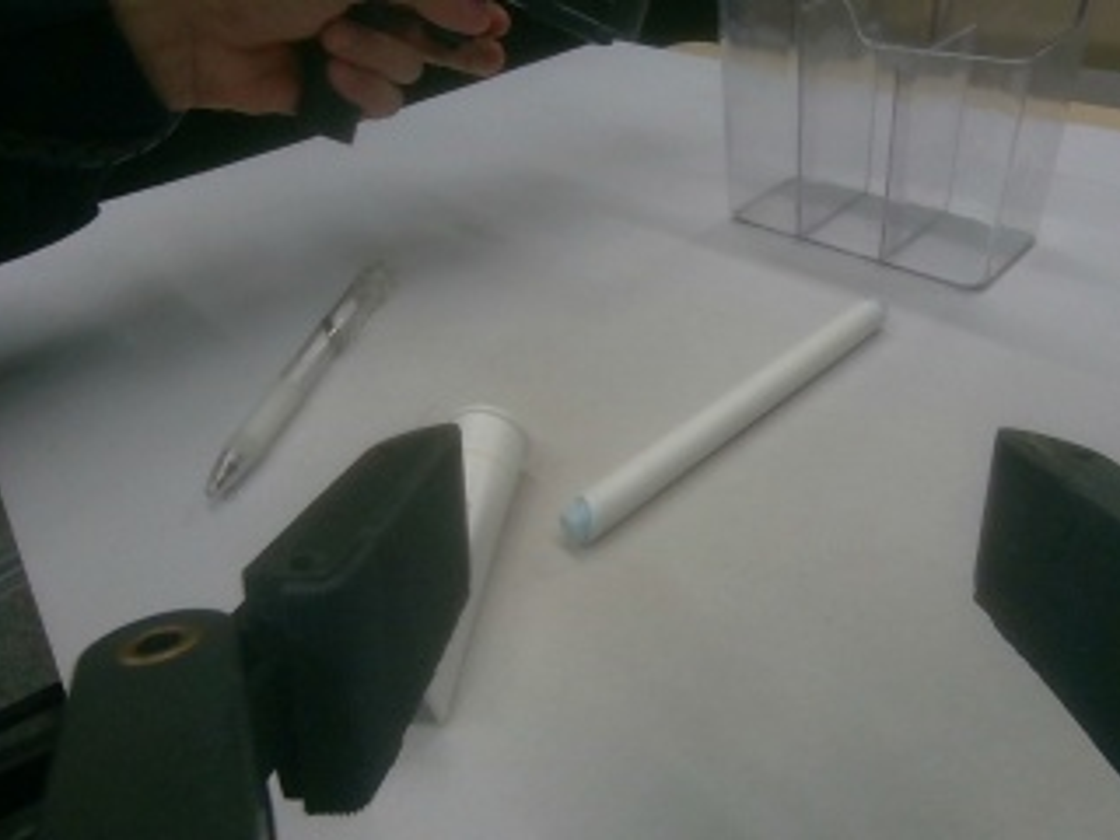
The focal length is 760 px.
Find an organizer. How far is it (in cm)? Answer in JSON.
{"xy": [894, 96], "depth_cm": 27.5}
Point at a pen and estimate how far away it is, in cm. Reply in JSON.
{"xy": [274, 411], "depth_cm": 27.1}
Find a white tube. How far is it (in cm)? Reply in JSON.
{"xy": [645, 474], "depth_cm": 22.1}
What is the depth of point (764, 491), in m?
0.226
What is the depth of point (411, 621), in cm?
7.9
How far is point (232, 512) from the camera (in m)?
0.239
